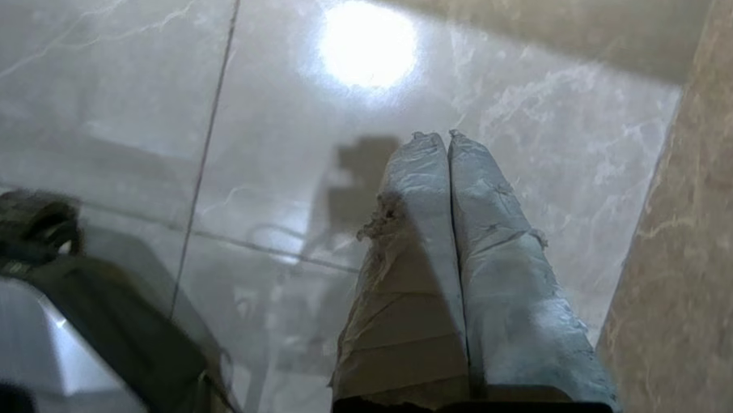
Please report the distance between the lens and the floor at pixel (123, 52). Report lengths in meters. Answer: I'd estimate 0.627 meters.
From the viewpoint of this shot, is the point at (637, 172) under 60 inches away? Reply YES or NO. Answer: YES
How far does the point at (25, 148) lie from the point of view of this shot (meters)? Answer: It's about 0.654 meters away.
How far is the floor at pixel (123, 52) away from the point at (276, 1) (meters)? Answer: Straight line: 0.193 meters.
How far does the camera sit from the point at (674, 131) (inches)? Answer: Roughly 24.7 inches from the viewpoint.
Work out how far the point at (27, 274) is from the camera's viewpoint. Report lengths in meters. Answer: Somewhere near 0.446 meters.
